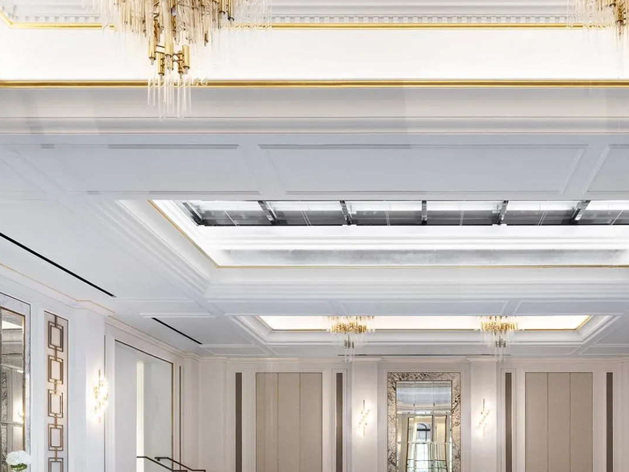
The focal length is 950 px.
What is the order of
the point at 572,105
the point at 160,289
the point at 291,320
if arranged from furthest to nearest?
the point at 291,320
the point at 160,289
the point at 572,105

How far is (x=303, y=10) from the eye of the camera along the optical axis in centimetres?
660

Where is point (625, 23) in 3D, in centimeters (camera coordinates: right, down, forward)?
(171, -116, 519)

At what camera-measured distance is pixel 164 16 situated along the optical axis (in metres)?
5.30

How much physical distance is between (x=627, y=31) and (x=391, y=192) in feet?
10.8

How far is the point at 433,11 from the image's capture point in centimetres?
652

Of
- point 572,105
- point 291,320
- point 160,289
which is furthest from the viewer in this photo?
point 291,320

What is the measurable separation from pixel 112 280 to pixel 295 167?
5395 mm

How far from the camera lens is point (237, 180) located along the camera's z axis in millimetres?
8136

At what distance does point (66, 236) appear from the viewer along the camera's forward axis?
10.1 metres

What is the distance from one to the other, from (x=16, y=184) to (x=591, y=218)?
6.55 m

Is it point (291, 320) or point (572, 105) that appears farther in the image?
point (291, 320)

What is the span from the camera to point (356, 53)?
6.71 m

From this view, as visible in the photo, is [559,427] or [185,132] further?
[559,427]

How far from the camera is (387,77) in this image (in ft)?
21.9

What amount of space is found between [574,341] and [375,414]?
4.74m

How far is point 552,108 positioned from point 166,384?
535 inches

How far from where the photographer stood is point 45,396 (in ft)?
42.2

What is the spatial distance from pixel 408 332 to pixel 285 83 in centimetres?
1185

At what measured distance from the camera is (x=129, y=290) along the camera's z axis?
13.1 m

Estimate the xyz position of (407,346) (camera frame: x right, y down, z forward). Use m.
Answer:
(1.87, 2.22, 18.84)

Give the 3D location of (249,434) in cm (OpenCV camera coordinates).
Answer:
(-138, 425, 2025)
